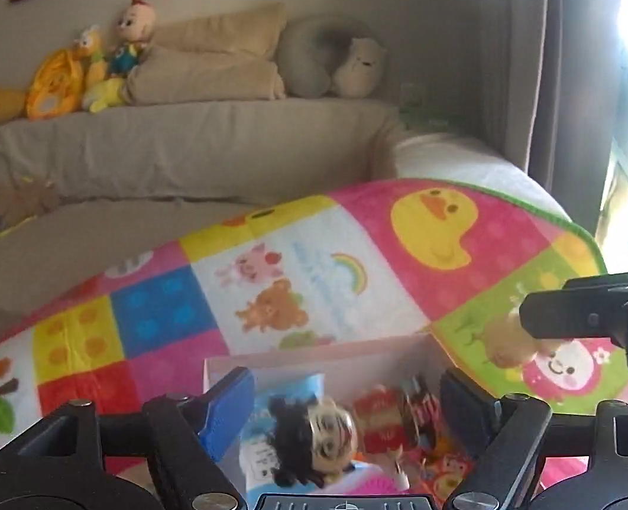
Prompt: Please tell me the depth of pixel (621, 170) as seen from the camera. In cm, please. Format: JSON
Response: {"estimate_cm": 124.2}

Prompt: How much distance separates the camera from pixel (26, 293)? In cm, please. Format: JSON
Response: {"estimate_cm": 75.4}

Prompt: Work out how far pixel (92, 3) is from the camera's viewpoint. In cm, please. Format: JSON
Response: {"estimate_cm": 125.4}

Prompt: How far from the camera would you say pixel (211, 249) is? In cm, please. Format: JSON
Response: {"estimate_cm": 51.1}

